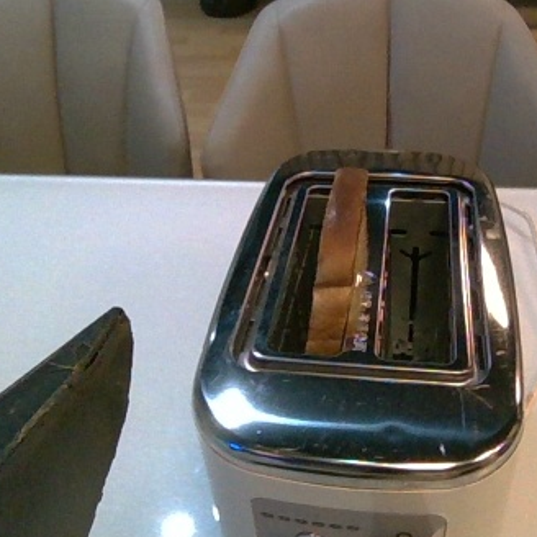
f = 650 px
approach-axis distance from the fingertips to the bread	18 centimetres.
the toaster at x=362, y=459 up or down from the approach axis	Down.
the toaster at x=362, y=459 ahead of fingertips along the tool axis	10 centimetres.
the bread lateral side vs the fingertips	Left.
